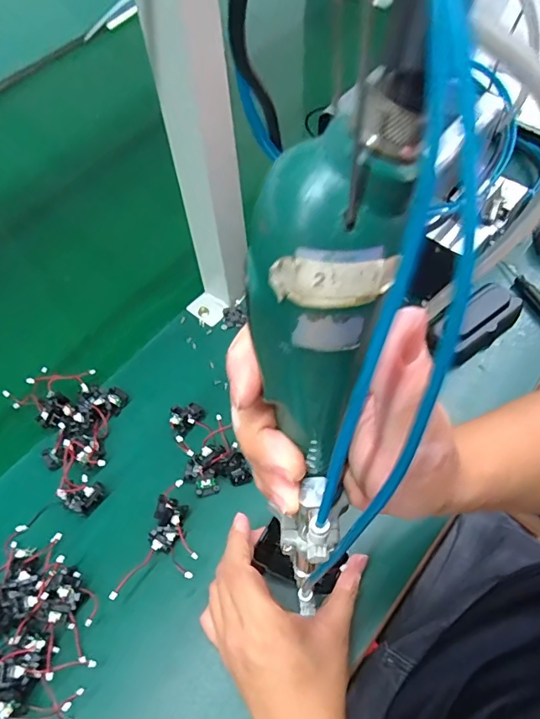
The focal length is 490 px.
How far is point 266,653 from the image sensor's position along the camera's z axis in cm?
29.0

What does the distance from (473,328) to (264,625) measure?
1.166 ft

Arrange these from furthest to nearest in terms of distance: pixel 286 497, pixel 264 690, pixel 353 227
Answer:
pixel 264 690 > pixel 286 497 > pixel 353 227

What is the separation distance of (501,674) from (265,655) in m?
0.20

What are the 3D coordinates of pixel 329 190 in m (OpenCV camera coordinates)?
(0.015, -0.040, 0.127)

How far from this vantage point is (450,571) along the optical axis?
500mm

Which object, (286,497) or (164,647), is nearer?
(286,497)

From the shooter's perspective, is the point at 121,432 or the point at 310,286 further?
the point at 121,432

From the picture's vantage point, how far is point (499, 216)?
499 mm

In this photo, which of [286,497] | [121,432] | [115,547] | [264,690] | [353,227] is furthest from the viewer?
[121,432]

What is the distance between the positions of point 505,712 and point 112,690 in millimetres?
302

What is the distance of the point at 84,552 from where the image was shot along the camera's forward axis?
40.5 centimetres

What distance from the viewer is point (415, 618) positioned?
48.3cm

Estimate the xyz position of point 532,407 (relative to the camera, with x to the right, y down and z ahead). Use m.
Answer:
(0.164, 0.031, 0.295)

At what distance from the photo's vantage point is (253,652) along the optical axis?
0.957ft

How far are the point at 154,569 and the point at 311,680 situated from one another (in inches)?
6.75

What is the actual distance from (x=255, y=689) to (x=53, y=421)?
297mm

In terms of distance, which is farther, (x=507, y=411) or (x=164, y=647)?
(x=164, y=647)

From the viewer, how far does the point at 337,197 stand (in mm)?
127

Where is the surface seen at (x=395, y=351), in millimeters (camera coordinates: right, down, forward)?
(41, -2, 158)

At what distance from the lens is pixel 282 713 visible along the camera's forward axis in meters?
0.29

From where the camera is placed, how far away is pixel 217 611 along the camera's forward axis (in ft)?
1.10

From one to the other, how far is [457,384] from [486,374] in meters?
0.03
